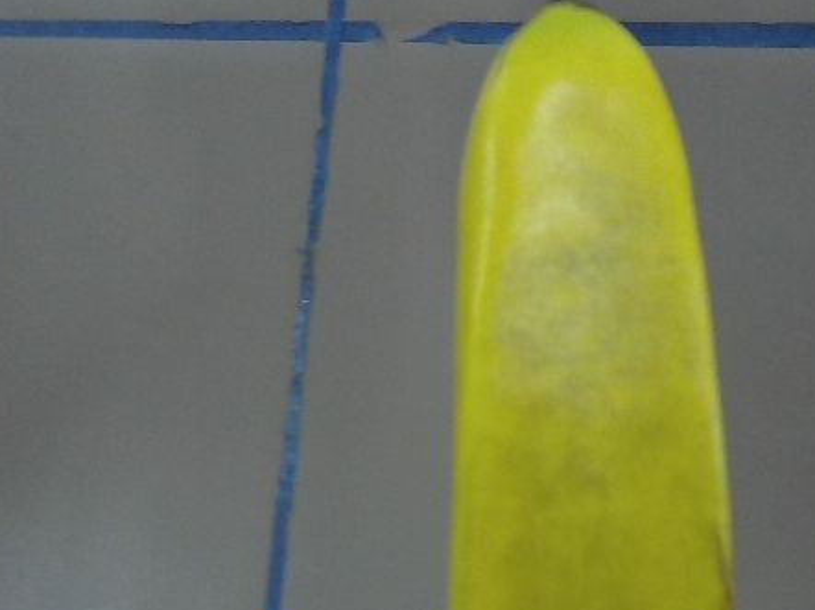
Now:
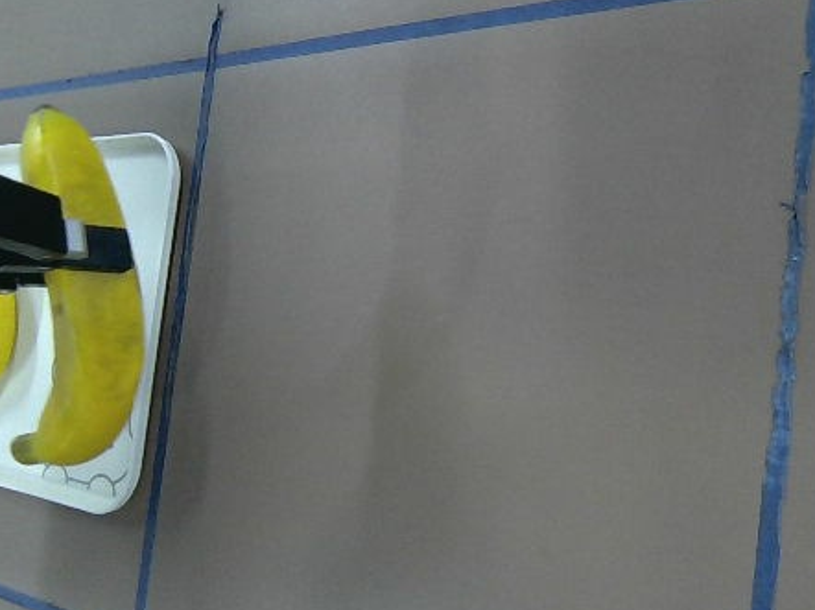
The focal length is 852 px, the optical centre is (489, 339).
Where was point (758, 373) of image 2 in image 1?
[276, 399]
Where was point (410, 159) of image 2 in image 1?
[3, 163]
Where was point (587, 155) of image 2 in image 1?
[150, 182]
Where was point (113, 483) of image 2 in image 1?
out of view
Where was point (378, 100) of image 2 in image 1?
out of view
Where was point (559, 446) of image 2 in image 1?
[126, 452]
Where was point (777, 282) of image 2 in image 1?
[292, 321]
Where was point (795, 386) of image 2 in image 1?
[302, 413]
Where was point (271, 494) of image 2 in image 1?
out of view
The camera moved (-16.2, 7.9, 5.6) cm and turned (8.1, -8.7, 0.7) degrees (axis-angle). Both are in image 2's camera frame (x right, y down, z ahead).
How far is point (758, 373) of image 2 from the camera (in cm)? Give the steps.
In image 1: (276, 399)
Lens distortion: small
With the camera's turn undone = (276, 399) rotated by (-8.1, 8.7, -0.7) degrees = (408, 521)
Disparity in x = 408 − 758 = -350 px
Pixels from centre = 408 − 489 = -81 px
Depth = (focal length × move right − pixels from centre × move ahead) ÷ disparity = (852 × (-16.2) − (-81) × 5.6) ÷ (-350) = (-13802.4 − (-453.6)) ÷ (-350) = -13348.8 ÷ (-350) = 38.1 cm
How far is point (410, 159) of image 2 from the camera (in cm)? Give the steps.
In image 1: (3, 163)
Lens distortion: small
With the camera's turn undone = (3, 163) rotated by (-8.1, 8.7, -0.7) degrees = (168, 298)
Disparity in x = 168 − 410 = -242 px
Pixels from centre = 168 − 489 = -321 px
Depth = (focal length × move right − pixels from centre × move ahead) ÷ disparity = (852 × (-16.2) − (-321) × 5.6) ÷ (-242) = (-13802.4 − (-1797.6)) ÷ (-242) = -12004.8 ÷ (-242) = 49.6 cm
